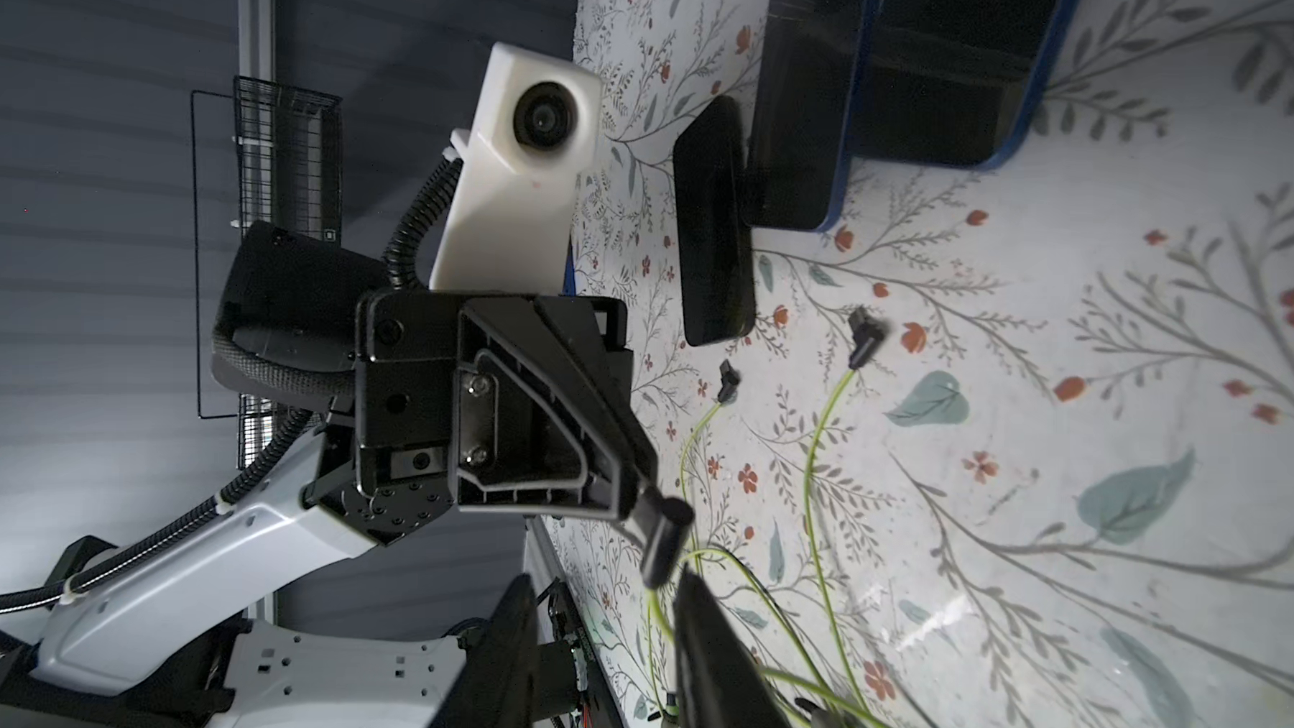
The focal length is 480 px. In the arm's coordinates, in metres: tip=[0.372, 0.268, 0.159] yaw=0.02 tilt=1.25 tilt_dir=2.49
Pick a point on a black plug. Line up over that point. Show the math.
Black plug: pixel (664, 528)
Where the gripper would land: (1051, 538)
Gap right in the image: about 0.005 m, after correcting for the viewing angle (in raw pixels, the point is left of the landing spot)
Gap up in the image: about 0.014 m
Image right, in the arm's axes = (cos(yaw), sin(yaw)) = (cos(0.02), sin(0.02)) = (1.000, 0.020)
Image up, in the arm's axes = (-sin(yaw), cos(yaw)) = (-0.020, 1.000)
Move = gap right * image right + gap up * image up = 0.005 * (1.000, 0.020) + 0.014 * (-0.020, 1.000) = (0.005, 0.014) m
Target = tip + move = (0.372, 0.268) + (0.005, 0.014) = (0.377, 0.282) m
Distance to move = sqrt(0.005^2 + 0.014^2) = 0.015 m
Already lined up (within 0.02 m)? 0.015 < 0.02, so yes
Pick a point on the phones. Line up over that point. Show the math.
Phones: pixel (716, 226)
Where the gripper would land: (1051, 538)
Gap right in the image: about -0.153 m
Gap up in the image: about 0.146 m
Image right, in the arm's axes = (cos(yaw), sin(yaw)) = (cos(0.02), sin(0.02)) = (1.000, 0.020)
Image up, in the arm's axes = (-sin(yaw), cos(yaw)) = (-0.020, 1.000)
Move = gap right * image right + gap up * image up = -0.153 * (1.000, 0.020) + 0.146 * (-0.020, 1.000) = (-0.156, 0.143) m
Target = tip + move = (0.372, 0.268) + (-0.156, 0.143) = (0.216, 0.411) m
Distance to move = sqrt((-0.156)^2 + 0.143^2) = 0.212 m
Already lined up (within 0.02 m)? 0.212 >= 0.02, so no
